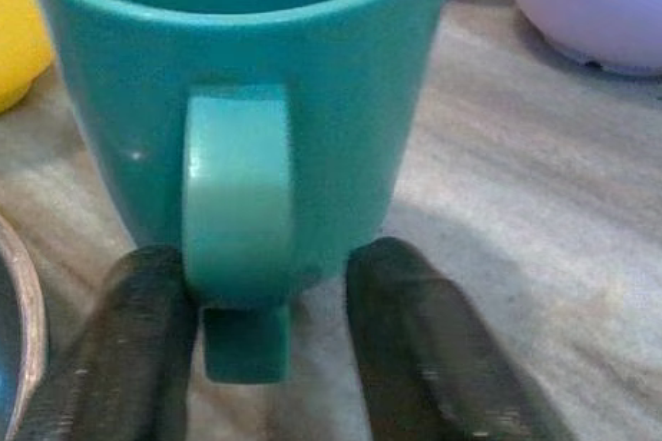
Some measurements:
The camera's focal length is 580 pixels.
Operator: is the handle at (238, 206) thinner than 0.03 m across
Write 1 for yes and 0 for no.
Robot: 1
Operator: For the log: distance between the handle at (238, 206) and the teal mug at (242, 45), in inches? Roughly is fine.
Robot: Roughly 1 in.
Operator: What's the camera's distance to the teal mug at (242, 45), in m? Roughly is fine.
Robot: Depth: 0.09 m.
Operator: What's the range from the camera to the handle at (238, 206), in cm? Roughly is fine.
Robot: Depth: 8 cm.
